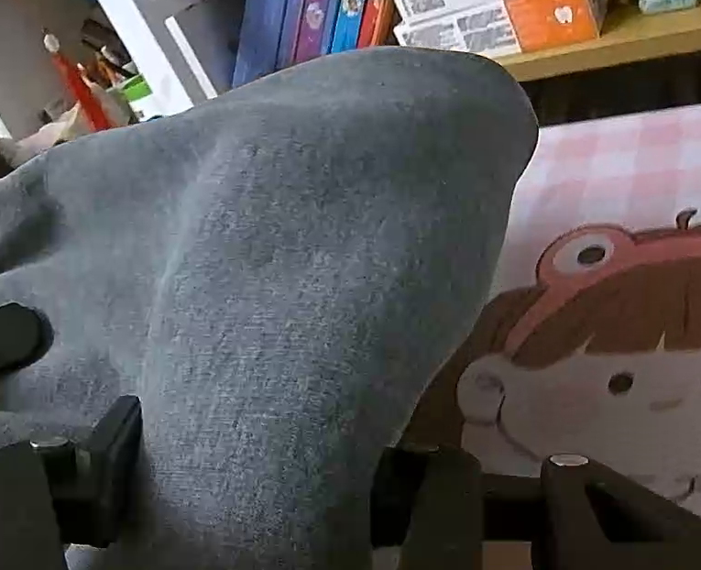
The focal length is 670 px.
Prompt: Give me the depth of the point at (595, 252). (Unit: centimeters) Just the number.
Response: 30

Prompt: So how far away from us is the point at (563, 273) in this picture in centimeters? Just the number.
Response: 30

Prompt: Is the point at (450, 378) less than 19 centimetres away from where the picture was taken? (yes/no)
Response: no

